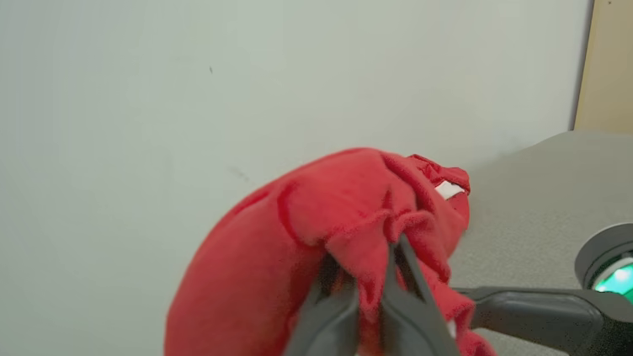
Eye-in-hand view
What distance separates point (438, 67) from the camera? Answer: 94.4 centimeters
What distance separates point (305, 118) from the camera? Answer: 74.6 centimeters
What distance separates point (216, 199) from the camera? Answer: 67.0 centimeters
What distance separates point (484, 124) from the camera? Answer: 112.0 centimeters
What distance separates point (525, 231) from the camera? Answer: 59.0 centimeters
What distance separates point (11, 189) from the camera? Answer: 50.6 centimeters
